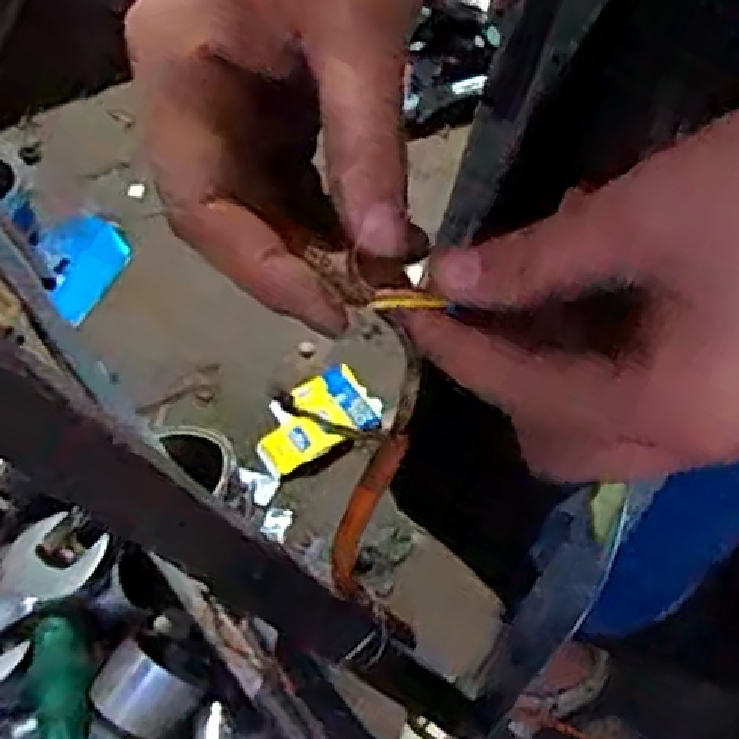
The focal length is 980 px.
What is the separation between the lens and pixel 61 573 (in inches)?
16.66

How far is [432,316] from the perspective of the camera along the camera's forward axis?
9.83 inches

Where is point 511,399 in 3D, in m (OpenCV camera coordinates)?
(0.036, 0.008, 0.243)

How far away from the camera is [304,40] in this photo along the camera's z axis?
0.858 feet

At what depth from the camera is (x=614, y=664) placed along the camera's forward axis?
3.496ft

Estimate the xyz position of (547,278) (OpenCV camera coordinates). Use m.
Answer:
(0.044, -0.021, 0.236)

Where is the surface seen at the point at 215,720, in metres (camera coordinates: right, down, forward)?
(-0.061, 0.143, 0.398)

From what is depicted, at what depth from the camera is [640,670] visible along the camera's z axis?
1060mm

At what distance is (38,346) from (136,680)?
19.4cm

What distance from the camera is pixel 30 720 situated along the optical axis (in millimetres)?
406

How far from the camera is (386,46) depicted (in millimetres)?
260

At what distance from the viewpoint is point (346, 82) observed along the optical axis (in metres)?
0.257

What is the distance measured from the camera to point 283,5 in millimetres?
256
